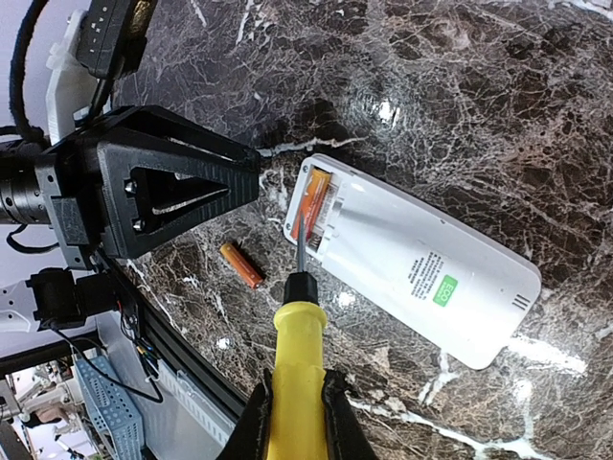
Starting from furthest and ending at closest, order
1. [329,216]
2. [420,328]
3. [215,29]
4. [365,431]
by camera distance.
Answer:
1. [215,29]
2. [365,431]
3. [329,216]
4. [420,328]

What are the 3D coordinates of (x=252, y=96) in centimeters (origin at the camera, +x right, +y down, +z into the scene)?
(-3.2, -9.3, 21.5)

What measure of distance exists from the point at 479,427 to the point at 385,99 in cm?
18.8

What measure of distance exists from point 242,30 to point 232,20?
0.02m

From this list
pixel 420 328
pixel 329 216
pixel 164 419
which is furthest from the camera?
pixel 164 419

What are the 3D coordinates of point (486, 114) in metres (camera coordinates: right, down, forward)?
(0.084, -0.052, 0.124)

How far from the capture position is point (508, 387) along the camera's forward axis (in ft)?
0.43

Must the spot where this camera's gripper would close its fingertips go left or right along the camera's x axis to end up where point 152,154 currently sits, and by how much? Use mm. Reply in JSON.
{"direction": "left", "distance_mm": 65}

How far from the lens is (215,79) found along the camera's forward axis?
239 millimetres

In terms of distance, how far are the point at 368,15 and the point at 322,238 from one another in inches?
4.98

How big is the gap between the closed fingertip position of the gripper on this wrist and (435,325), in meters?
0.08

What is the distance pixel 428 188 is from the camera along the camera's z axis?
149 mm

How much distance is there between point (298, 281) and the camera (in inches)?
4.85

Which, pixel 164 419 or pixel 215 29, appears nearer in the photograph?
pixel 215 29

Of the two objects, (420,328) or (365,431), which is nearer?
(420,328)

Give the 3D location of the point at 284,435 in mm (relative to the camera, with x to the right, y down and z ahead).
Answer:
(-3, 48, 66)

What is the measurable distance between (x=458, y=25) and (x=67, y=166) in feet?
0.63

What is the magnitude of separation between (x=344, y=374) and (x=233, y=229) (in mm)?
134

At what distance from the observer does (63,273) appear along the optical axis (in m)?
0.39

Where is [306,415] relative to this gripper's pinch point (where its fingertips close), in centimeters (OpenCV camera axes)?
(0.2, -0.5, -2.0)

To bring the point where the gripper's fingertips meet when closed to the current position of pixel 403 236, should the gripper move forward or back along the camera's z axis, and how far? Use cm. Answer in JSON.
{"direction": "forward", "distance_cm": 5.0}

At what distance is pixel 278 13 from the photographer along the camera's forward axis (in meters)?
0.19

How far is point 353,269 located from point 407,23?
5.14 inches

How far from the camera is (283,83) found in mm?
196

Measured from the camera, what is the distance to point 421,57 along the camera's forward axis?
5.42 inches

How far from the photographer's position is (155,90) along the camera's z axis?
306mm
